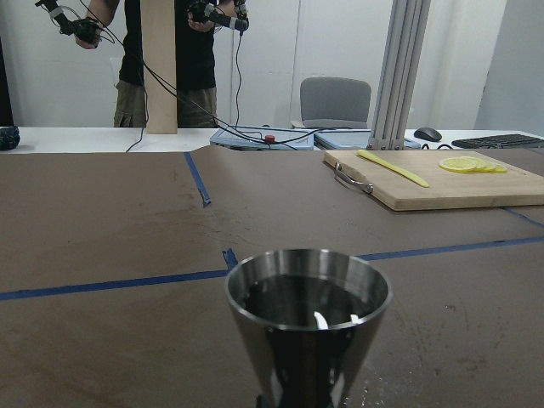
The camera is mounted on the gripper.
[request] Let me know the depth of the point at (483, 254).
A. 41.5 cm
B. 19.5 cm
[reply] A. 41.5 cm
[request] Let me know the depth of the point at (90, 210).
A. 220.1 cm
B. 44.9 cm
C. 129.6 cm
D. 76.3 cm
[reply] B. 44.9 cm
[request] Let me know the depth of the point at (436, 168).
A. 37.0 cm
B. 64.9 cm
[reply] B. 64.9 cm
